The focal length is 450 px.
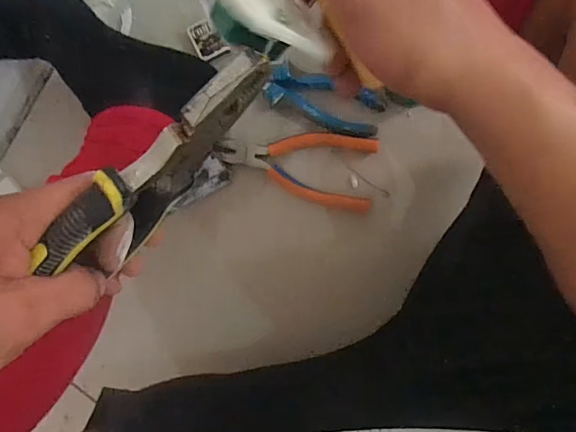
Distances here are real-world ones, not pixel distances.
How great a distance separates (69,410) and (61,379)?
0.854ft

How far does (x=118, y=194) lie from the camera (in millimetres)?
210

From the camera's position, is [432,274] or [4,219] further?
[432,274]

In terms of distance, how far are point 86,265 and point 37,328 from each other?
4.2 centimetres

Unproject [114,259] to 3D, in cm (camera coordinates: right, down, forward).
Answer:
(-9.0, 2.2, 23.9)

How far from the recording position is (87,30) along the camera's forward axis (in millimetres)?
391

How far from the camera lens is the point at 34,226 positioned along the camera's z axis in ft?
0.707

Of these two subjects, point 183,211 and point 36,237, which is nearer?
point 36,237

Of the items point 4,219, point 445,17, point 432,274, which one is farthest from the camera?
point 432,274

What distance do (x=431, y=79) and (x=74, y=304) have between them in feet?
0.657

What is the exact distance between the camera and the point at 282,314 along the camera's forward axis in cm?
51.2

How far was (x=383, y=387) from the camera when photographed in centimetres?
46.8

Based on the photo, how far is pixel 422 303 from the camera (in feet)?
1.526

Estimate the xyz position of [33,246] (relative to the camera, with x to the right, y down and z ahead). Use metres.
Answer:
(-0.120, 0.014, 0.218)

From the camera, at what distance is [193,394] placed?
46.6 cm

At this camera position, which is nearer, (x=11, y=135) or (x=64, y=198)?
(x=64, y=198)

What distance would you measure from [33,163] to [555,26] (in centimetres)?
53.0

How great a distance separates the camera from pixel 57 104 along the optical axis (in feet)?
1.692

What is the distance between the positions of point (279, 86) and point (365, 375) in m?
0.313

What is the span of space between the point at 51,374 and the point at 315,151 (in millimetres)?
301

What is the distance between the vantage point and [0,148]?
0.494 meters

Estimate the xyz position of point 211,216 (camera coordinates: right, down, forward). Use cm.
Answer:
(-8.3, 0.0, 49.8)

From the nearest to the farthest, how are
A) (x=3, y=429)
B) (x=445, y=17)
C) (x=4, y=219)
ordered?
(x=445, y=17) → (x=4, y=219) → (x=3, y=429)
